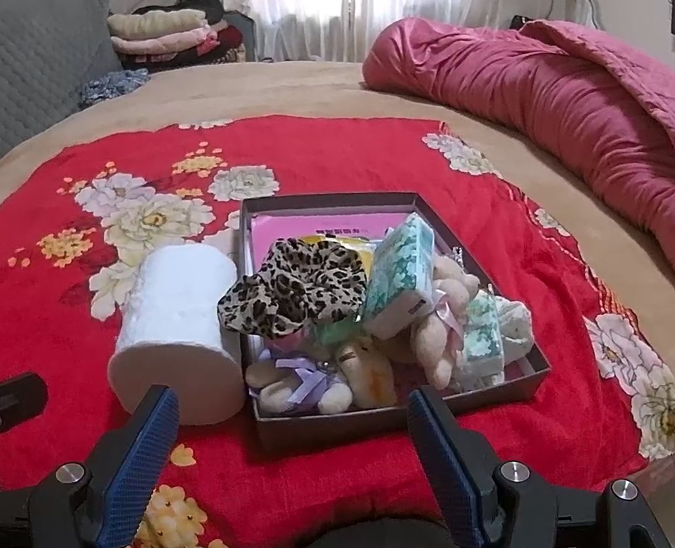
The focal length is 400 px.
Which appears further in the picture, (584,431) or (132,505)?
(584,431)

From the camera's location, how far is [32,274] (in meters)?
0.374

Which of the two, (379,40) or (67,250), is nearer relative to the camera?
(67,250)

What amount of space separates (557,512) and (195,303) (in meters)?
0.242

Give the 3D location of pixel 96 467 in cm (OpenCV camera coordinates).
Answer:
(-5.3, 4.3, 7.0)

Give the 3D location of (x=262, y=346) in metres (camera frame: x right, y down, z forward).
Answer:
(-0.052, 0.050, 0.274)

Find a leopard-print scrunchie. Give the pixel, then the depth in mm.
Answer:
(296, 287), 242 mm

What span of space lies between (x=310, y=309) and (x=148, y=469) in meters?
0.161

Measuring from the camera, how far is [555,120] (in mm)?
735

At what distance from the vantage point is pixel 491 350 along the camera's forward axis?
0.266 metres

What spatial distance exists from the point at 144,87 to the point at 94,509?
65.86 inches

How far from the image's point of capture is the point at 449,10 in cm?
256.2

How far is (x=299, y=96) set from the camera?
3.584 ft

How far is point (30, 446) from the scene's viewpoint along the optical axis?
0.718 ft

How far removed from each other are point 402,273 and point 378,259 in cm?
4.4

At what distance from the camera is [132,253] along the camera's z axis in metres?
0.421

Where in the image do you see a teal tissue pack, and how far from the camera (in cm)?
(398, 278), 24.0 cm

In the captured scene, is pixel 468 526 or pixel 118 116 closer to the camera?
pixel 468 526

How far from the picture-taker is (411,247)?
25.7cm
